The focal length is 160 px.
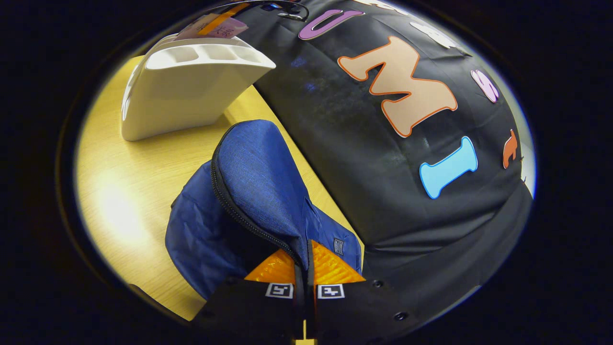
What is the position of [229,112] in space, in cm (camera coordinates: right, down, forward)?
(-20.7, -19.5, 33.3)

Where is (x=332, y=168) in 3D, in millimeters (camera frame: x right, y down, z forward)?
(93, -36, 559)

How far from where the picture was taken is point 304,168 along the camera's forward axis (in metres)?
0.536

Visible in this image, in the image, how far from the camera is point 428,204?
45.6 cm

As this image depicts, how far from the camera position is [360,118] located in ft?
1.475

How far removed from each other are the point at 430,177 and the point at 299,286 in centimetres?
58.4

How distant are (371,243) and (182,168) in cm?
77.1

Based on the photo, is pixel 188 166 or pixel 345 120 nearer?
pixel 188 166

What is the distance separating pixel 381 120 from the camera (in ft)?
1.392

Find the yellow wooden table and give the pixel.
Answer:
(124, 191)

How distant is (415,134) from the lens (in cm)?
39.5

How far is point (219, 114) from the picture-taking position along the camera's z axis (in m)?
0.256

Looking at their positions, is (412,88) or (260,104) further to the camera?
(260,104)

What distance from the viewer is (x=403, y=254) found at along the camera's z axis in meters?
0.556

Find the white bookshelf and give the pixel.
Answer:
(187, 91)

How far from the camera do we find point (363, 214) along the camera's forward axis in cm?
58.3

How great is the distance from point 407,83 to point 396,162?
0.316 metres

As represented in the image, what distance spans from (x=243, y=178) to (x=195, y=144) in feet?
0.683

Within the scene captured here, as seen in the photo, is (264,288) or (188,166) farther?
(188,166)
